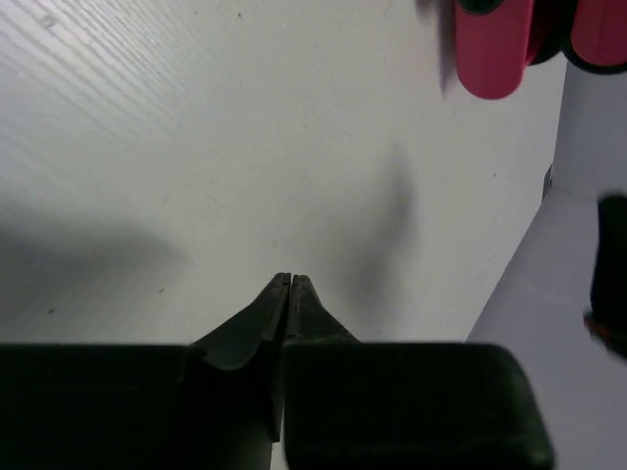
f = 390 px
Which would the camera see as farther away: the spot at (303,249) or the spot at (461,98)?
the spot at (461,98)

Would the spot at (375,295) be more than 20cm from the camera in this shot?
yep

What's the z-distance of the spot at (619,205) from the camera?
approx. 25.0cm

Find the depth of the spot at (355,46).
approx. 22.5cm

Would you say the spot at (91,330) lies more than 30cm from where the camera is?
nope

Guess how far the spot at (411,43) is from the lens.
approx. 26.5cm

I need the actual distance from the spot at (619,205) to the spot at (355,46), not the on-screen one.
approx. 19.6cm

